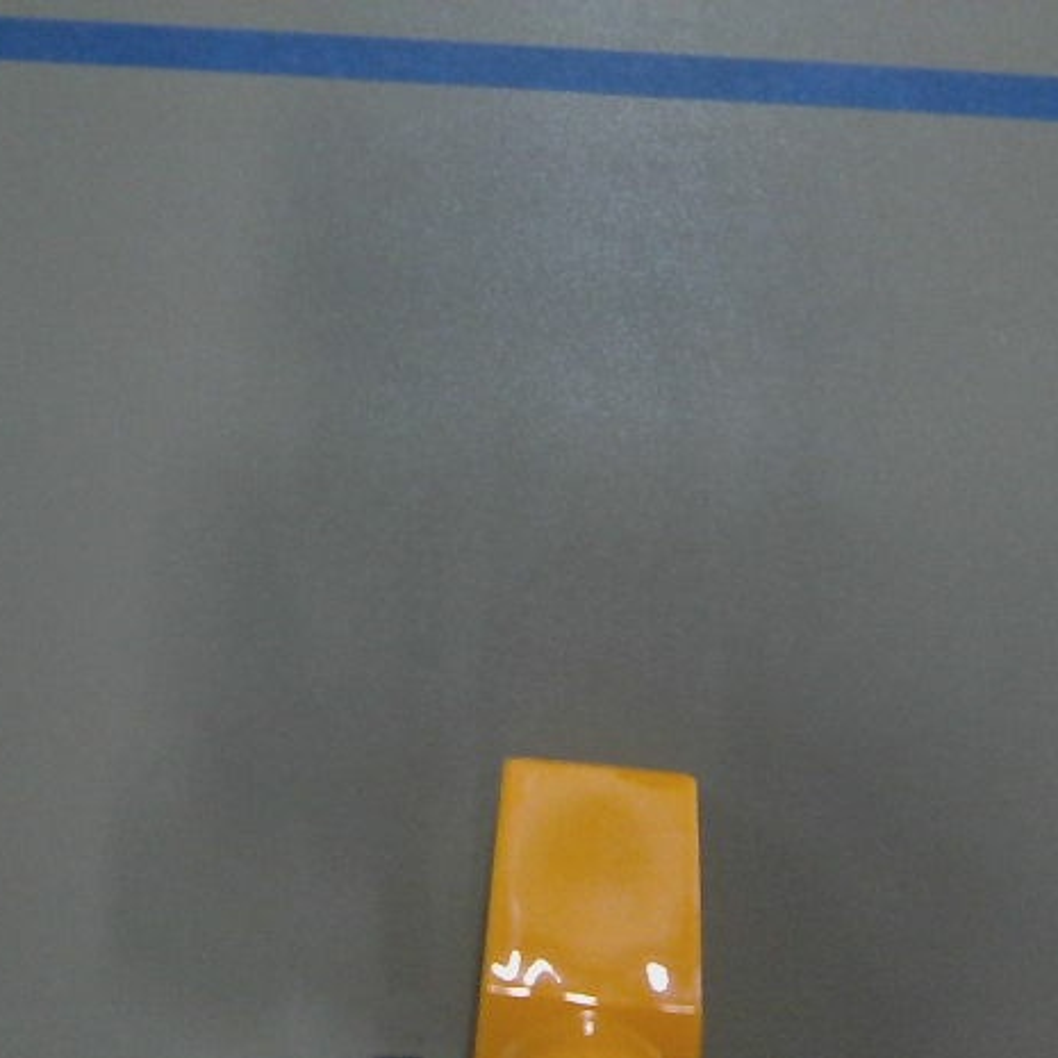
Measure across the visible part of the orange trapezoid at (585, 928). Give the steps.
Real size ~ 3.2 cm
Endpoints: (486, 924), (702, 934)
Apparent size = sqrt((702 - 486)**2 + (934 - 924)**2) = 216 px
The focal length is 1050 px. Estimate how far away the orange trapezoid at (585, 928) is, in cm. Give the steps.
Depth = focal length * real size / apparent size = 1050 * 3.2 / 216 = 15.6 cm
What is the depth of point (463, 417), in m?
0.202
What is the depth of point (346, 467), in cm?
20.1
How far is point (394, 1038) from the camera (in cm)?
18.0
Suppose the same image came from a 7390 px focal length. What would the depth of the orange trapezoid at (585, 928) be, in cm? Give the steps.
Depth = focal length * real size / apparent size = 7390 * 3.2 / 216 = 109.5 cm
